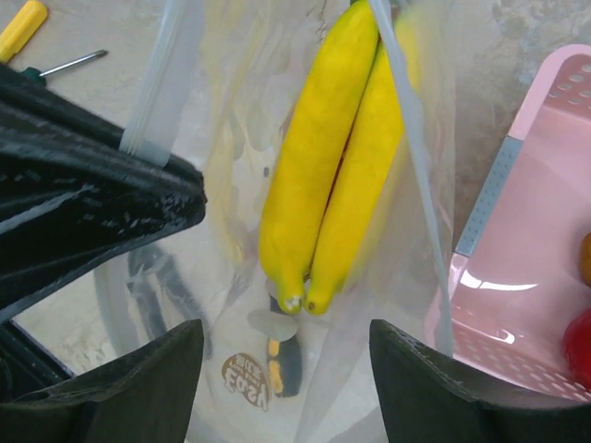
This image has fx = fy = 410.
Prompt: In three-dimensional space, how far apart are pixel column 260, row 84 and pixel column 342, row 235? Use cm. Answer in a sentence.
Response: The actual distance between pixel column 260, row 84 and pixel column 342, row 235 is close to 20.5 cm.

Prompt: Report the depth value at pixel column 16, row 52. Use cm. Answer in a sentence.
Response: Relative to the camera, pixel column 16, row 52 sits at a depth of 41.3 cm.

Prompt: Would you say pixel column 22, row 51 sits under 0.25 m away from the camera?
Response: No

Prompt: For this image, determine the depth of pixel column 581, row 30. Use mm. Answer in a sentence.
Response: The distance between the lens and pixel column 581, row 30 is 322 mm.

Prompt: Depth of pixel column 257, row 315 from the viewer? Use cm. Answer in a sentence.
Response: In this image, the depth of pixel column 257, row 315 is roughly 36.9 cm.

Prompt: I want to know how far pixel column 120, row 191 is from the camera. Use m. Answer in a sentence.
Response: Relative to the camera, pixel column 120, row 191 sits at a depth of 0.096 m.

